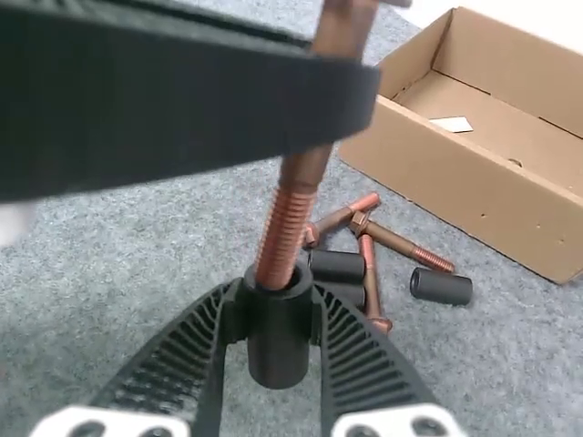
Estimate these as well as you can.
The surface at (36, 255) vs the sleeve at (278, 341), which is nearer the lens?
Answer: The sleeve at (278, 341).
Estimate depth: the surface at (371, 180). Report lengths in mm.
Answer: 329 millimeters.
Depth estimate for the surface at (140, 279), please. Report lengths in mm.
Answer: 258 millimeters.
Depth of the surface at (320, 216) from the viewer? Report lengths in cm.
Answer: 30.3 centimeters.
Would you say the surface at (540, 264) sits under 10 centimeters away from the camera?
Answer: No.
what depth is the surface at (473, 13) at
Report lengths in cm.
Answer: 38.0 centimeters.
